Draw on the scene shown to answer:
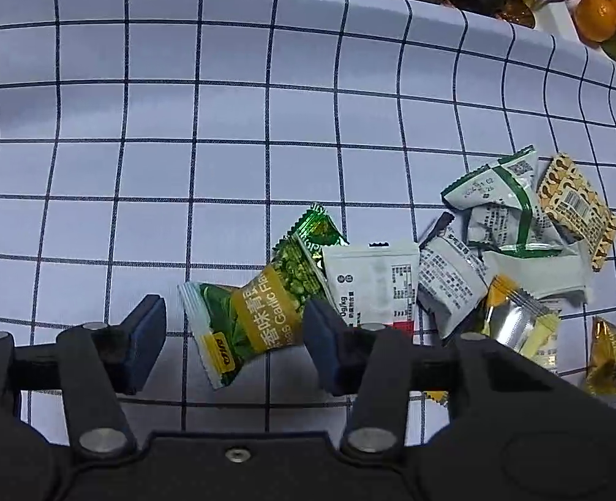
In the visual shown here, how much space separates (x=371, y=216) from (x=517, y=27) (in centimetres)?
17.3

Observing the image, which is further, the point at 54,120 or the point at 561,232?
the point at 561,232

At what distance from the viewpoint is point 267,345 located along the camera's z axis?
0.666 ft

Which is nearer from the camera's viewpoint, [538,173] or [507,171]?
[507,171]

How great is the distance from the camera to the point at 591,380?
243mm

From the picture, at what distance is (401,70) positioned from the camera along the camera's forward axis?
26.7cm

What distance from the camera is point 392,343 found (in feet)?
0.323

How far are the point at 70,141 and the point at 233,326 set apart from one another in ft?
0.466

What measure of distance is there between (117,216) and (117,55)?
92 millimetres

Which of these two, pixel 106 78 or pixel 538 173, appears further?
pixel 538 173

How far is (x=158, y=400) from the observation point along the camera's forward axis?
21.0 centimetres

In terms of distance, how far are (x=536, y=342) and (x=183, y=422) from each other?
0.621 feet

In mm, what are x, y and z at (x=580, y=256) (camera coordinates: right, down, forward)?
(168, 9, 245)

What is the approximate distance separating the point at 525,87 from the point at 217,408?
28.8 centimetres

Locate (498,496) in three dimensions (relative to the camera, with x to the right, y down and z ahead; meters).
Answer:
(0.027, 0.033, 0.051)

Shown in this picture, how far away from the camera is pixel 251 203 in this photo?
0.241 m

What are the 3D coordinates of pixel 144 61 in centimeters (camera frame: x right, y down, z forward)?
(-9.1, -10.6, 22.9)

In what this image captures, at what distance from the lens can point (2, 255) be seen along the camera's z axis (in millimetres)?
210

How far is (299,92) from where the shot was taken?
258mm

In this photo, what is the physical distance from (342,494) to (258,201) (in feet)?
0.652

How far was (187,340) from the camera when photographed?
220mm
